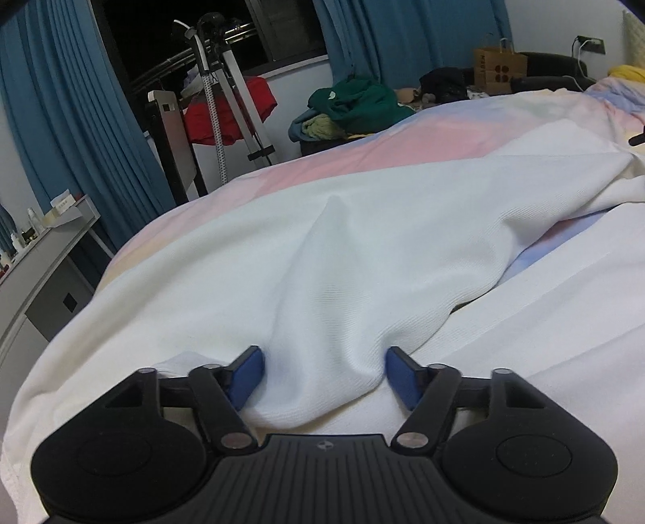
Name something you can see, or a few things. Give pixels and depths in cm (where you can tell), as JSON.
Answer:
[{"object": "bed", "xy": [403, 137], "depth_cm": 43.0}, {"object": "white garment", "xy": [342, 249]}]

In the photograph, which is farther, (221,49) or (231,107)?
(231,107)

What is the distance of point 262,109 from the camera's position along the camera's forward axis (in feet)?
3.70

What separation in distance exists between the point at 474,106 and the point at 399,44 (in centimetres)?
132.2

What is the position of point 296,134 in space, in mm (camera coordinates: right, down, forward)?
(-140, -709, 1321)

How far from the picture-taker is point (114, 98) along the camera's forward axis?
1109 millimetres

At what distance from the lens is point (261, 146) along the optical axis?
3.253 feet

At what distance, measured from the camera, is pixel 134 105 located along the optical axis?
131.3 cm

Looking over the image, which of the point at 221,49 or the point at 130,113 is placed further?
the point at 130,113

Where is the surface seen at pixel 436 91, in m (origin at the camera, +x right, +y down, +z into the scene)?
(0.532, -0.916, 1.166)

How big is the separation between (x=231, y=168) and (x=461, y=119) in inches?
51.58

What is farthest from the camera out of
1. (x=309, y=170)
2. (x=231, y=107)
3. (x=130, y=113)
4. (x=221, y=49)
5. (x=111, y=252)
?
(x=111, y=252)

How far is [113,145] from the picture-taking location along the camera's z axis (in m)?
1.24

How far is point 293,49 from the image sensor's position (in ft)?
4.52

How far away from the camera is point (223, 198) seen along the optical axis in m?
0.40

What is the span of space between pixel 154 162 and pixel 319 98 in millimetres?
974

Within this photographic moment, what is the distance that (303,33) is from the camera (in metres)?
1.33

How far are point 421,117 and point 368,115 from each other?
2.361 feet
